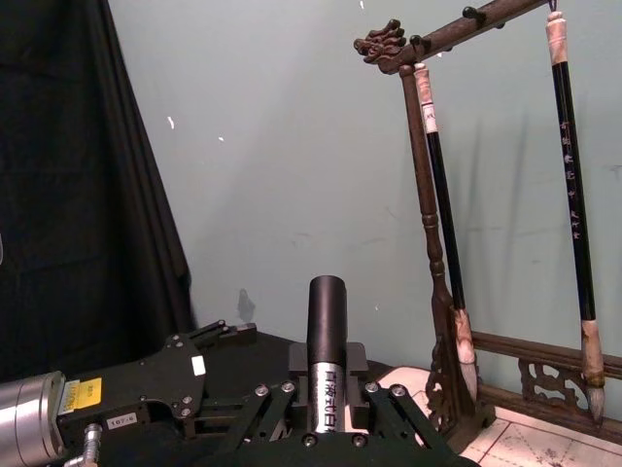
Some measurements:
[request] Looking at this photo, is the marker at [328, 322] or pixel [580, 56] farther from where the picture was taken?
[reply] Pixel [580, 56], by depth.
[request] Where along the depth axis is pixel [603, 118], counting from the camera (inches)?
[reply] Estimated at 11.6 in.
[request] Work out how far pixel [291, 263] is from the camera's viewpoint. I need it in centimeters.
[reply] Somewhere near 61.7 cm.
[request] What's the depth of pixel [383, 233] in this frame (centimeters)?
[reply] Its depth is about 47.3 cm.
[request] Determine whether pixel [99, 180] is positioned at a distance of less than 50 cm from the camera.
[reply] no
